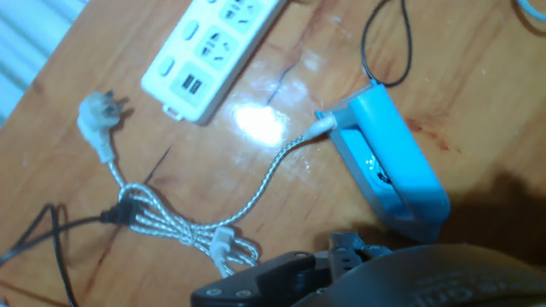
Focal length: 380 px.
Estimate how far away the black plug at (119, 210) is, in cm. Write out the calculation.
True span ≈ 2.3 cm
Opposite edges: (118, 224), (121, 201)
Span in pixels = √((121 - 118)² + (224 - 201)²) = 23 px
Depth = focal length × true span / span in pixels = 380 × 2.3 / 23 = 38.0 cm
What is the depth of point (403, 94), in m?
0.39
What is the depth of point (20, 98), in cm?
42.6
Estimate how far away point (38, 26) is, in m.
0.42
